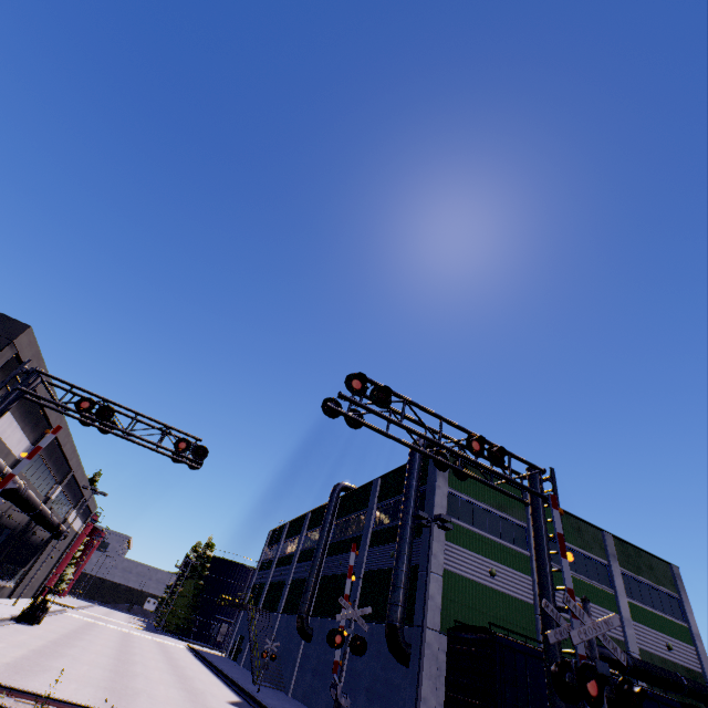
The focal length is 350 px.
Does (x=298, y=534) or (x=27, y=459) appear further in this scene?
(x=298, y=534)

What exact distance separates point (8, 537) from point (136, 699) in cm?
2162

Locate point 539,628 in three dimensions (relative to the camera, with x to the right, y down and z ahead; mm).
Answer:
(10870, 16126, 20766)

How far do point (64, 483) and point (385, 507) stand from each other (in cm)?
2895

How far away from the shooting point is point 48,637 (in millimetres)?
21859

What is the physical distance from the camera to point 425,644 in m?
17.4

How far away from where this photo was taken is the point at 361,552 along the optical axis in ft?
87.9

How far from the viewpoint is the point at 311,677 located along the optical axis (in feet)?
82.4

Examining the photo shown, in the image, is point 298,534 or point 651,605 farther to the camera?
point 298,534

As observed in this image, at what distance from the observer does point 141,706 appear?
13531 mm

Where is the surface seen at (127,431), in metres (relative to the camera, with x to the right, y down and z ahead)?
(-9.62, 3.32, 15.05)

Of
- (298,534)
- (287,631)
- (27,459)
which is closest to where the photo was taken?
(27,459)

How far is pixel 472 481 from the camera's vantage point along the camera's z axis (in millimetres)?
24422

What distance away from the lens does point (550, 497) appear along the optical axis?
1011 centimetres

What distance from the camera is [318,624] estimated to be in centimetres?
2784

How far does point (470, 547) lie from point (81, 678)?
65.2 feet

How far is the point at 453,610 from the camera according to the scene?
62.8 ft

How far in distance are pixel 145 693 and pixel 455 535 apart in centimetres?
1698

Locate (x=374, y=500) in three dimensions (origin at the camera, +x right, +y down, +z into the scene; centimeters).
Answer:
(167, 1195, 2886)

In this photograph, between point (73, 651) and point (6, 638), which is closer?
point (6, 638)

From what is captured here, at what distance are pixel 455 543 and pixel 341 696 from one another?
959 cm

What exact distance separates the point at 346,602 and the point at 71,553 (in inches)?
2551

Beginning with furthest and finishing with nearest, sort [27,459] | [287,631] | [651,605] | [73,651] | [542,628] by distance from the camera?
[287,631], [651,605], [73,651], [27,459], [542,628]
